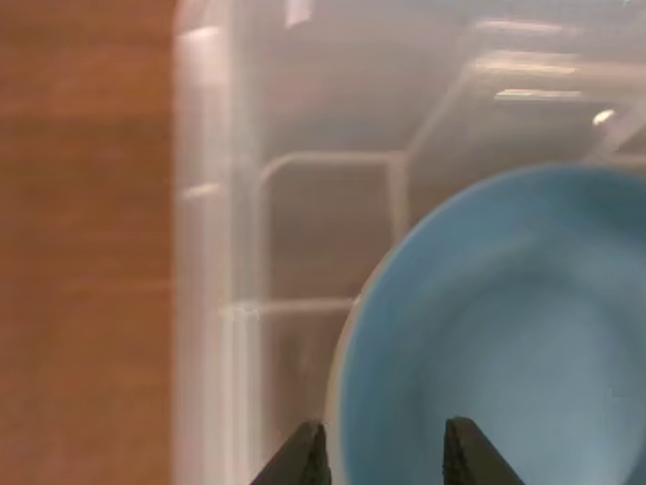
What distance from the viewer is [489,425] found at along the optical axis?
0.811 ft

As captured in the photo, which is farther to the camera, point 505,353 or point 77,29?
point 77,29

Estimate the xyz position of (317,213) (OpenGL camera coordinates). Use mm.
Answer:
(-2, 14, -289)

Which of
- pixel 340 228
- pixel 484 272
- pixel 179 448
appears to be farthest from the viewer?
pixel 340 228

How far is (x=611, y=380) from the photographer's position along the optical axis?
0.251 meters

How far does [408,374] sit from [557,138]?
135mm

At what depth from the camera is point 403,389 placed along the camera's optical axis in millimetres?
232

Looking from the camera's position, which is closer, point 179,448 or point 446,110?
point 446,110

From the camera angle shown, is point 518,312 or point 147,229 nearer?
point 518,312

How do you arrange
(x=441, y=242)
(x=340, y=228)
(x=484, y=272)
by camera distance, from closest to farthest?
1. (x=441, y=242)
2. (x=484, y=272)
3. (x=340, y=228)

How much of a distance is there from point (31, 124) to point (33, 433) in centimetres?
14.1

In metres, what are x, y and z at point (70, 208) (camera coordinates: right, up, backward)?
(-0.116, 0.016, -0.284)

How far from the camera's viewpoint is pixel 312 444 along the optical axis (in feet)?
0.274

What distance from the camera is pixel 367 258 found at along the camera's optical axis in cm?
28.7

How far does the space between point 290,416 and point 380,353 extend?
7.3cm

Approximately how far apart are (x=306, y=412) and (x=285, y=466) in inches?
7.83

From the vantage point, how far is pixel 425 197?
0.967 ft

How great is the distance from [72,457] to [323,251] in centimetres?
14.0

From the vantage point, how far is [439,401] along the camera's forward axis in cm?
24.3

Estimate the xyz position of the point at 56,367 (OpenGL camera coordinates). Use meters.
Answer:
(-0.116, -0.055, -0.269)

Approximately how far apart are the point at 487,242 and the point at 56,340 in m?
0.193

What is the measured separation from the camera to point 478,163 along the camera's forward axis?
0.956ft

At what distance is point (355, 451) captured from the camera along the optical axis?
0.667 feet
